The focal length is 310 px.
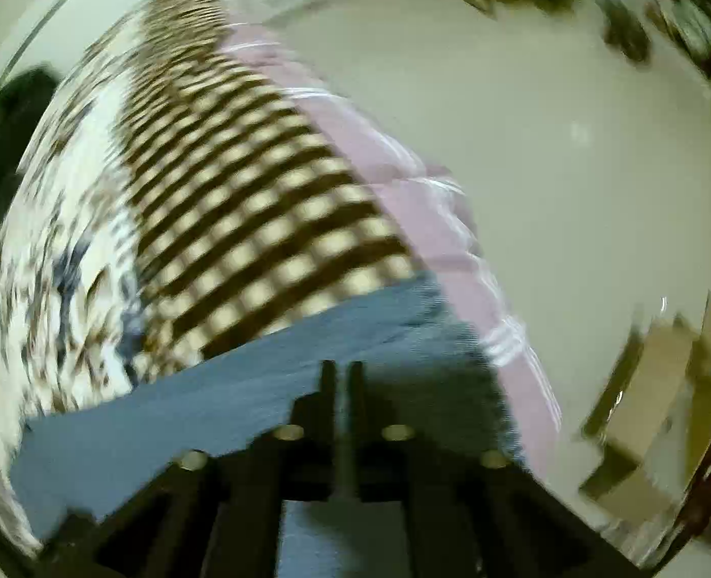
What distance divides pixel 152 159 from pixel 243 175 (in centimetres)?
17.3

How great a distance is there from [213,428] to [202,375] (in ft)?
0.16

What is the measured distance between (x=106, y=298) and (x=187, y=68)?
0.39 m

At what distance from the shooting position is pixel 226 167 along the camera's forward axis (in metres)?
0.29

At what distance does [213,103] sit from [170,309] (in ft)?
0.86

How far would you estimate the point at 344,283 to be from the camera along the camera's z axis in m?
0.24

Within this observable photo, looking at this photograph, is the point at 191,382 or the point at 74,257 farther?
the point at 74,257

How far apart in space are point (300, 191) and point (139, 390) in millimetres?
259

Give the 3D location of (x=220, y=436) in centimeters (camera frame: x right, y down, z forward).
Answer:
(-11.5, 12.7, 22.9)

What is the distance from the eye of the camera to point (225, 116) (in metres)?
0.31

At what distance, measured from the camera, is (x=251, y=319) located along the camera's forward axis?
0.809 feet

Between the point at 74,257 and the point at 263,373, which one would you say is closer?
the point at 263,373

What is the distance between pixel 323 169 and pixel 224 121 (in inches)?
6.26

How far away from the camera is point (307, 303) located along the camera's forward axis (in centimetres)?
24.0

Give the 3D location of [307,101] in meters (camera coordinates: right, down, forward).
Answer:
(-0.052, -0.214, 0.307)

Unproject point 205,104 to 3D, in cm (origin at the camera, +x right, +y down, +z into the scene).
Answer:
(-19.3, -24.3, 32.2)

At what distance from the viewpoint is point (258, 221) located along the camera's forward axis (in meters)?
0.26

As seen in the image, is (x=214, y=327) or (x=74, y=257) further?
(x=74, y=257)

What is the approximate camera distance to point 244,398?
0.760ft

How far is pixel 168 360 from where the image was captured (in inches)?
10.15

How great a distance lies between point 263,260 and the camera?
255 mm
